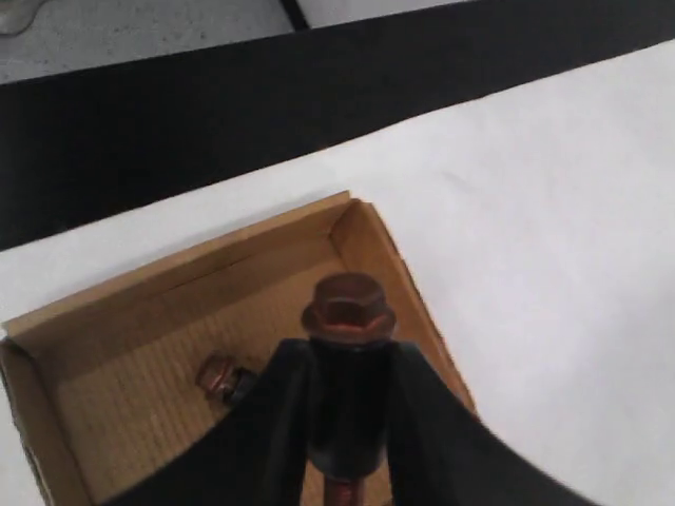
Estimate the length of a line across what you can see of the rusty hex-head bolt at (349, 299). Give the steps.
Real span ≈ 1.5 cm
Edges: (349, 272), (349, 343)
Span in the image = 343 − 272 = 71 px
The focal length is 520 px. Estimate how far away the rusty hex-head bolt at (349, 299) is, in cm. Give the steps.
Depth = focal length × real span ÷ span in the image = 520 × 1.5 ÷ 71 = 11.0 cm
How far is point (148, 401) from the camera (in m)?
0.211
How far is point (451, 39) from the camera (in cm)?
33.4
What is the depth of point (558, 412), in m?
0.294
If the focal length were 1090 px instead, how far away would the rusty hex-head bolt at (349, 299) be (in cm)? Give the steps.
Depth = focal length × real span ÷ span in the image = 1090 × 1.5 ÷ 71 = 23.0 cm
